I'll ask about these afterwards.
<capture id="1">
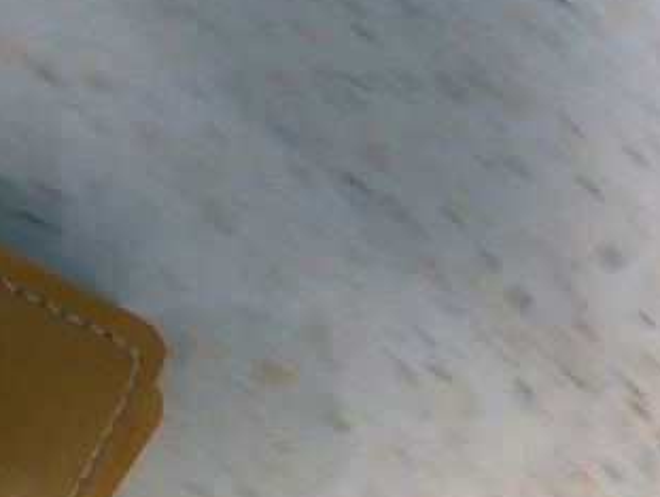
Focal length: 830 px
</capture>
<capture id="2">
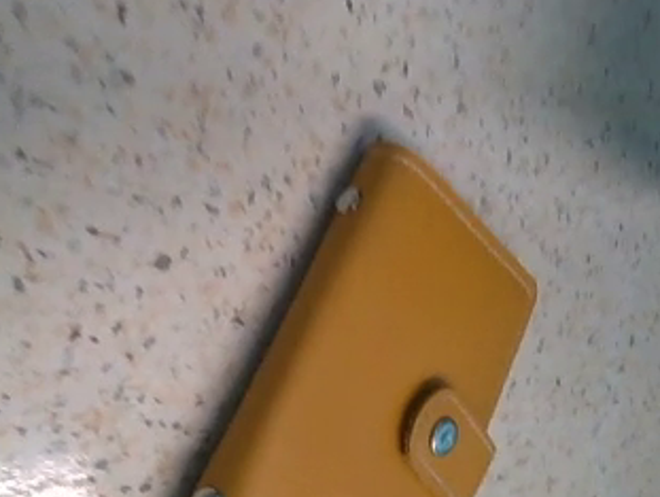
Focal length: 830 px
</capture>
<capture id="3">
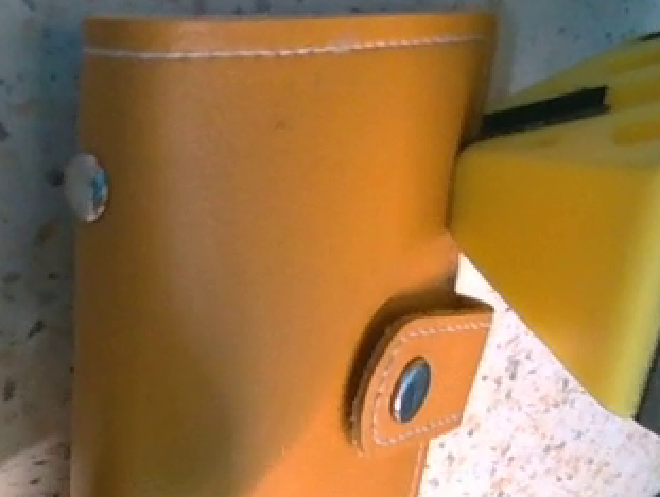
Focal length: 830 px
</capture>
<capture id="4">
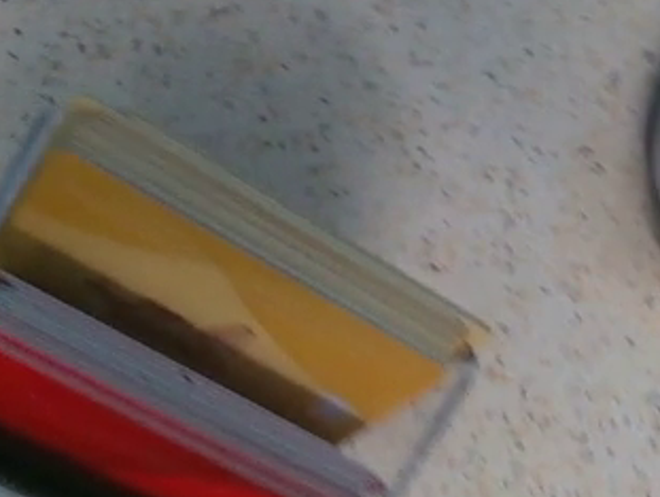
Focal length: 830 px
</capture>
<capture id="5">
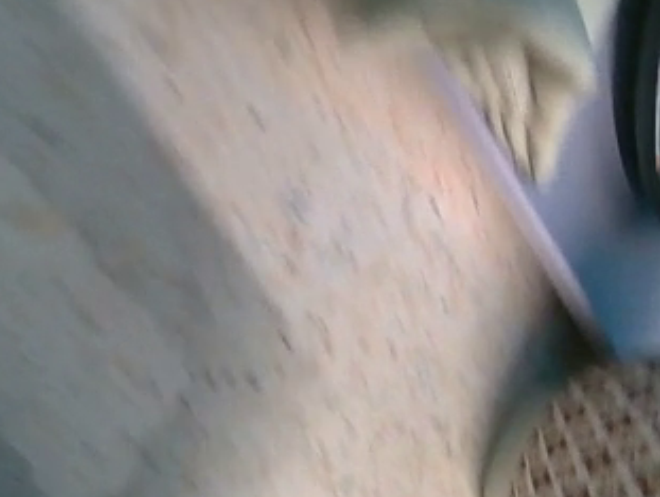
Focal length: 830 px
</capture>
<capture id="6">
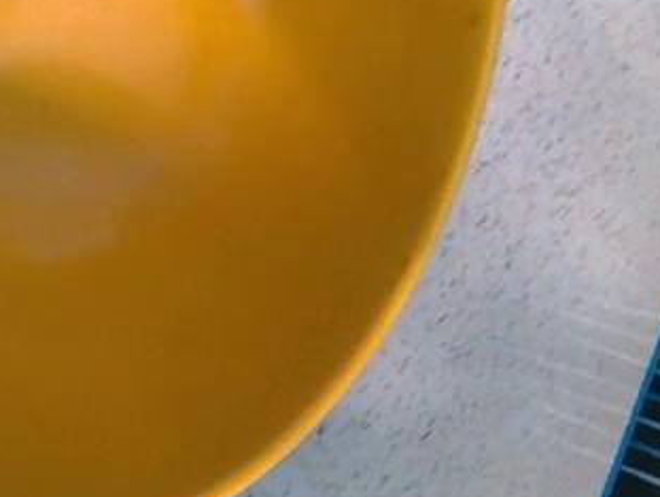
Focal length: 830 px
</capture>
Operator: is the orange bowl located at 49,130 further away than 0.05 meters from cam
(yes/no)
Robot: Yes.
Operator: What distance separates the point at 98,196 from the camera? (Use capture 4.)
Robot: About 0.139 meters.
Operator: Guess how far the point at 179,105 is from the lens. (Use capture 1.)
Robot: About 0.110 meters.
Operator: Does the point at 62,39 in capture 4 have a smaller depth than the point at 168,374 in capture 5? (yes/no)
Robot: No.
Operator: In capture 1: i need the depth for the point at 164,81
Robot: About 0.108 meters.
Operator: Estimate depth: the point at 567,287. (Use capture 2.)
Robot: About 0.274 meters.
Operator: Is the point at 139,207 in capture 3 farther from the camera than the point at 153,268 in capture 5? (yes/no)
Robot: No.
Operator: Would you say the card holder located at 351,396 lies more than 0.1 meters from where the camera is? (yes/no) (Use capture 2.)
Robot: Yes.
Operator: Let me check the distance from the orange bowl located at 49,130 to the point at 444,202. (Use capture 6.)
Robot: About 0.061 meters.
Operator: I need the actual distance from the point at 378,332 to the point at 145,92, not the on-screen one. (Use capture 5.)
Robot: About 0.094 meters.
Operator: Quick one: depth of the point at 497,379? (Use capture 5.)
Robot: About 0.261 meters.
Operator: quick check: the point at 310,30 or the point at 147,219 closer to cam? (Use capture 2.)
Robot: The point at 147,219.
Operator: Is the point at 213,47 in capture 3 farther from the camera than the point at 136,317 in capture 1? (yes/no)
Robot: No.
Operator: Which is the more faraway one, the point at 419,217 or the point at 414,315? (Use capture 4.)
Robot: The point at 419,217.
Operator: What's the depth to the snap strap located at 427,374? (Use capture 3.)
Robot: About 0.123 meters.
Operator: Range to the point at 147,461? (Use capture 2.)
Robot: About 0.166 meters.
